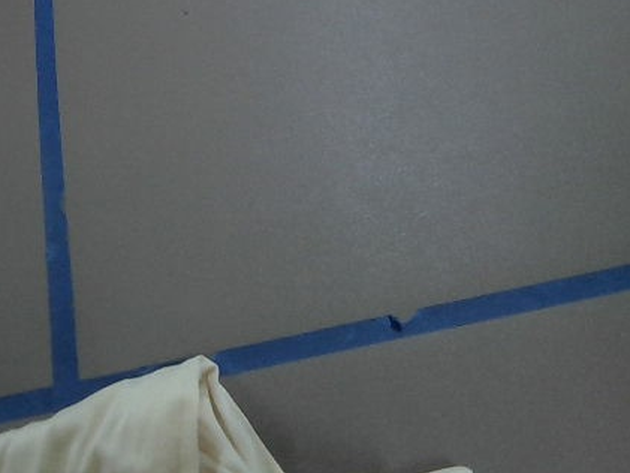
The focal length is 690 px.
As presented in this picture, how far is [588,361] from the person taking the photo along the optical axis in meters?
0.27

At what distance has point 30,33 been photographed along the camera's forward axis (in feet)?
1.12

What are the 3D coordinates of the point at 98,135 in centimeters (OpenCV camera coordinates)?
(-10.1, -4.7, 31.2)

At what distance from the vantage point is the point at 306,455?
0.25 meters

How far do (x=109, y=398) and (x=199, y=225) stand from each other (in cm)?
8.3

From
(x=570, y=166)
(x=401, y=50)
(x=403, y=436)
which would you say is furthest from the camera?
(x=401, y=50)

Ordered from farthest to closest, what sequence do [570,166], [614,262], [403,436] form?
[570,166] → [614,262] → [403,436]

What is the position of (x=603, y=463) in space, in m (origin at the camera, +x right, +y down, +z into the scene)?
(0.097, 0.076, 0.251)

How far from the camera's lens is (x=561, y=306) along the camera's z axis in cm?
27.7

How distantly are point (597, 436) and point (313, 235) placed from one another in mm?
125

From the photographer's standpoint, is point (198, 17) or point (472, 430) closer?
point (472, 430)

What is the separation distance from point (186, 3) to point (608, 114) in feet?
0.69

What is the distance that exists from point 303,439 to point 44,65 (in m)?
0.22

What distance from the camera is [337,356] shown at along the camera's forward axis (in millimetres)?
267

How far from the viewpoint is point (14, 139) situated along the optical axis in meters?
0.31

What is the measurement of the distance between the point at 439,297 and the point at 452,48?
0.13m

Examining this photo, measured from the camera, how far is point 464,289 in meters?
0.28

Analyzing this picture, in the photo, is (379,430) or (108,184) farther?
(108,184)

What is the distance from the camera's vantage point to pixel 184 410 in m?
0.24

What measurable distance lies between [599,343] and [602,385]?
16mm

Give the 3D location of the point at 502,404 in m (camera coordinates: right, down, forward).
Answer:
(0.066, 0.060, 0.259)

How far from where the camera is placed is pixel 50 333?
0.27 m

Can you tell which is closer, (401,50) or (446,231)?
(446,231)
